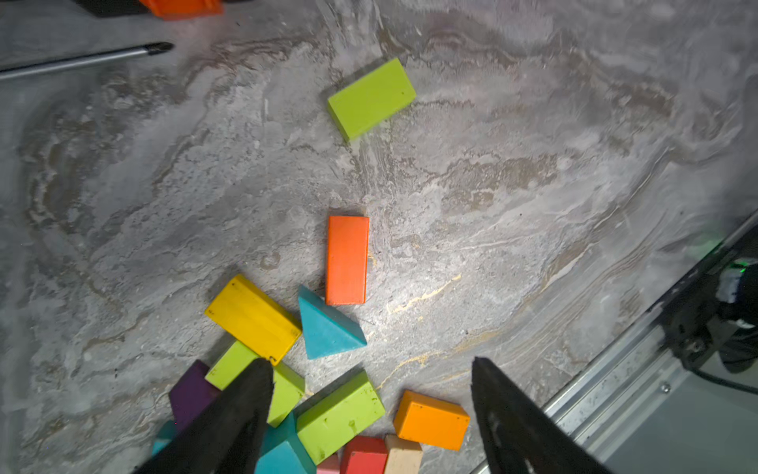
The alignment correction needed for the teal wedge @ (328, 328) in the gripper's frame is 2.9 cm left and 4.8 cm down.
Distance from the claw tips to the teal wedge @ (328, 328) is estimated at 8.6 cm.
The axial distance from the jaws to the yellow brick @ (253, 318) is 7.1 cm.
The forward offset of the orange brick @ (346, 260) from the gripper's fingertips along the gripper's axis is 9.4 cm.
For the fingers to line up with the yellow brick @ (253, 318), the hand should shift 8.1 cm left.
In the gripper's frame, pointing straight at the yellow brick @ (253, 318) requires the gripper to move down.
